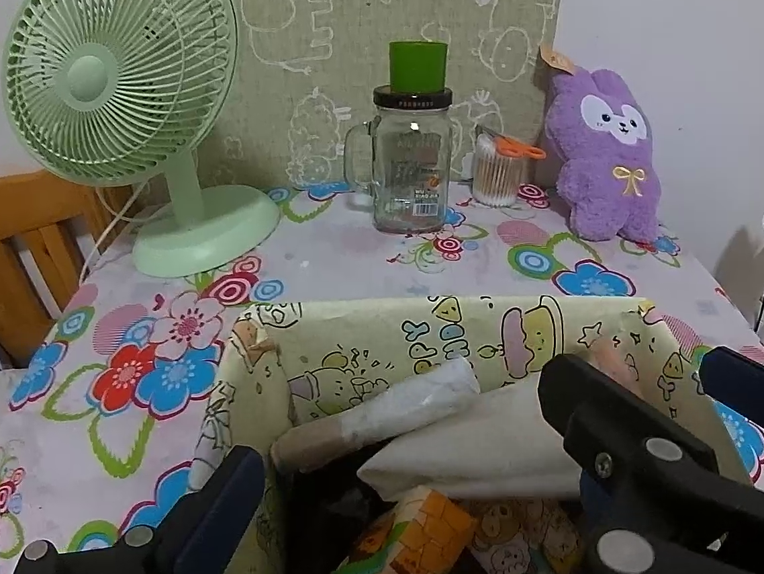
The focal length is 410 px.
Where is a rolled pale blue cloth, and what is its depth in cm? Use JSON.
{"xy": [408, 404], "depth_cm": 17.2}
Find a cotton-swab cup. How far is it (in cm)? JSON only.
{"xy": [497, 176], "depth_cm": 43.8}
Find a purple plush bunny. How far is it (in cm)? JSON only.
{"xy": [609, 154], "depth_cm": 38.4}
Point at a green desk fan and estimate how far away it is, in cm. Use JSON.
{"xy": [126, 89], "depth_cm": 19.6}
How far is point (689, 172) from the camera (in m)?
0.526
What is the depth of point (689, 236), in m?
0.613
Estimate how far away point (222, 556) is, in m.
0.080
